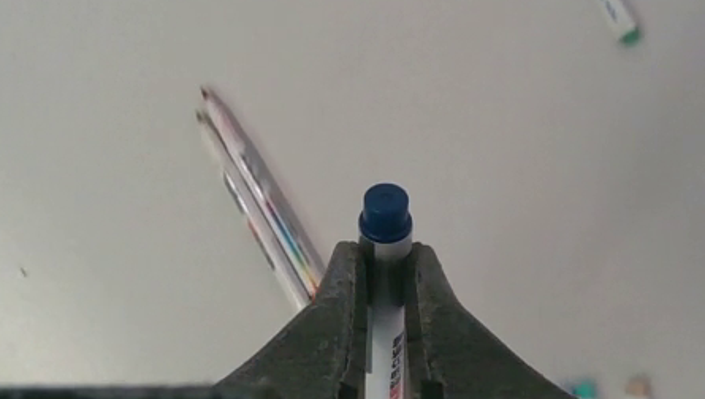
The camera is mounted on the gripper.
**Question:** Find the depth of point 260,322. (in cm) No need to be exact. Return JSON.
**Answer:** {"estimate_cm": 38}

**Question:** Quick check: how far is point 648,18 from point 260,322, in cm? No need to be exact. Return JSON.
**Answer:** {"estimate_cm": 29}

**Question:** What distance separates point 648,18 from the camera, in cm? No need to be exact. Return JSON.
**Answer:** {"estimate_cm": 40}

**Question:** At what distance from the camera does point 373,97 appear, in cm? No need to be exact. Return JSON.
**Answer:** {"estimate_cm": 39}

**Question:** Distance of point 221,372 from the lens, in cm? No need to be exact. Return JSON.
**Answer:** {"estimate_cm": 37}

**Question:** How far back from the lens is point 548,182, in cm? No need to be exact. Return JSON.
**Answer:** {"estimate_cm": 39}

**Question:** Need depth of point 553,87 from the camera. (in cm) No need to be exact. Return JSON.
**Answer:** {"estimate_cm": 39}

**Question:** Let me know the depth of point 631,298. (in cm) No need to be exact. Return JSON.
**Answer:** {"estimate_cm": 38}

